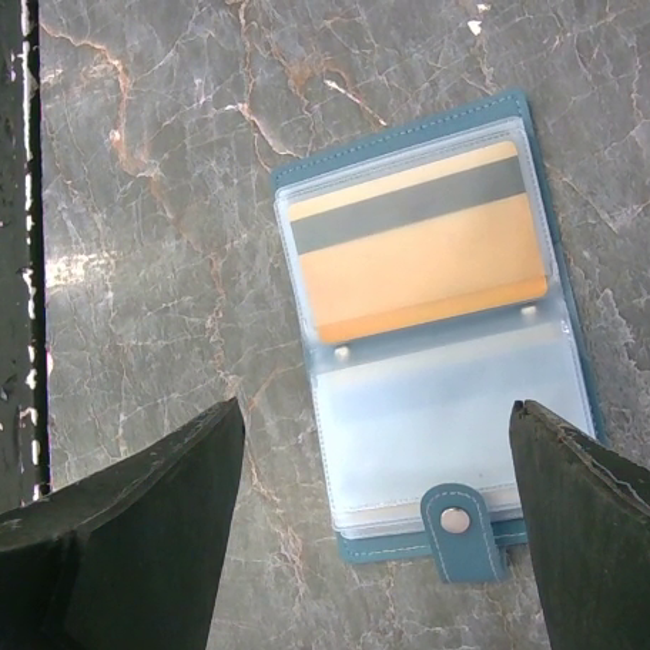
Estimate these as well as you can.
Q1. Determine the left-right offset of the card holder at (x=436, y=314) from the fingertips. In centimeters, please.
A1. right 2.1 cm

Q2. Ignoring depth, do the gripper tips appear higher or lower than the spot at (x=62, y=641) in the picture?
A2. higher

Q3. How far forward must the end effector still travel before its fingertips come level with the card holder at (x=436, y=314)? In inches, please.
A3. 2.5 in

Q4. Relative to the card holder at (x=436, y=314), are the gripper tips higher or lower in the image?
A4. lower

